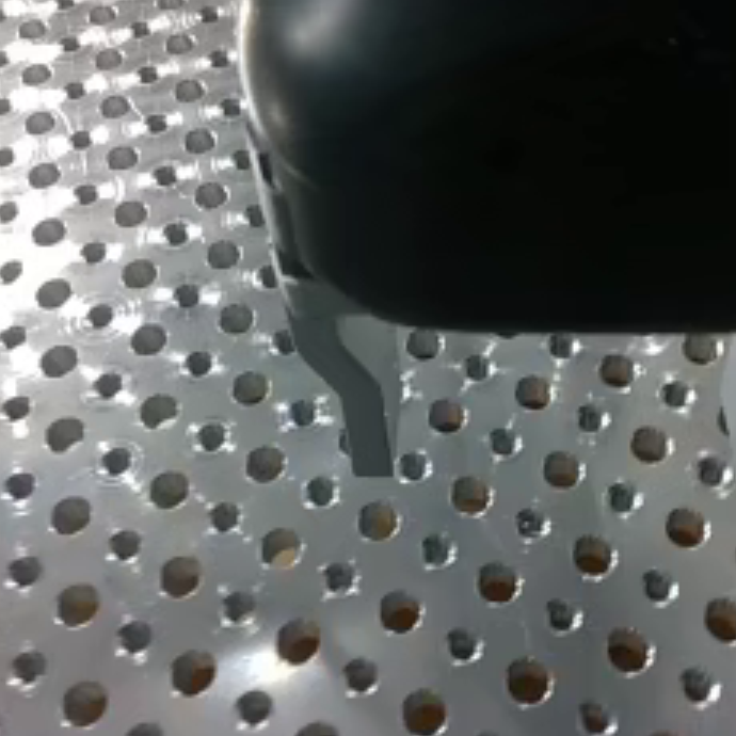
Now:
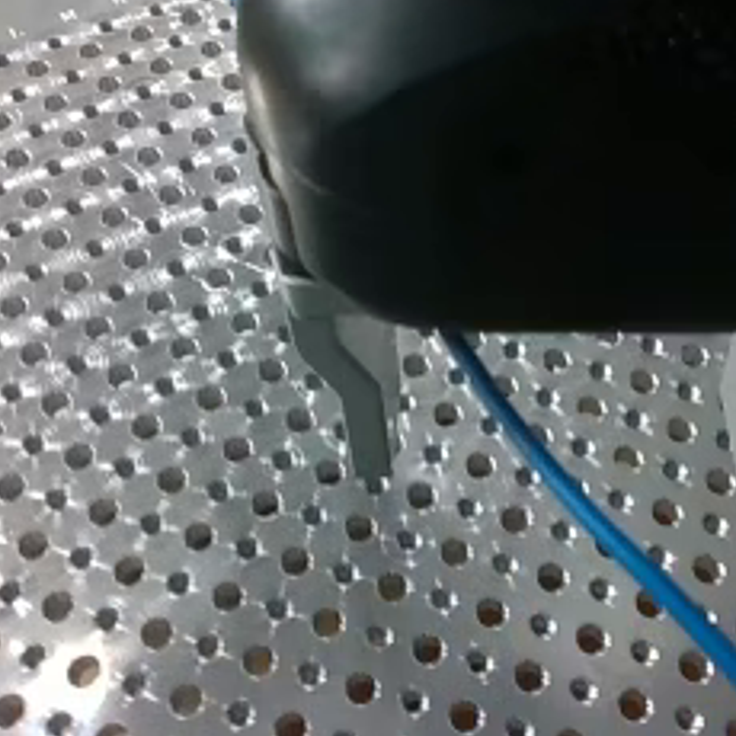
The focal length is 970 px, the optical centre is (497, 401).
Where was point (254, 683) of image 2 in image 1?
[436, 441]
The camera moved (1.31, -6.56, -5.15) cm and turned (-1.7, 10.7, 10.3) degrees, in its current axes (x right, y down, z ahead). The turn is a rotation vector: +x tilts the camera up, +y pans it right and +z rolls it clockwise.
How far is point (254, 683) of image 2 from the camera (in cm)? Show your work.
In image 1: (436, 441)
Lens distortion: small
Corrected for the turn = (436, 441) rotated by (1.7, -10.7, -10.3) degrees = (257, 440)
Parallax in y = 440 - 683 = -243 px
Pixels from centre = 440 - 401 = 39 px
Depth = (focal length * move down - pixels from centre * move ahead) / parallax = (970 * (-6.56) - 39 * (-5.15)) / (-243) = (-6363.2 - (-200.85)) / (-243) = -6162.35 / (-243) = 25.4 cm
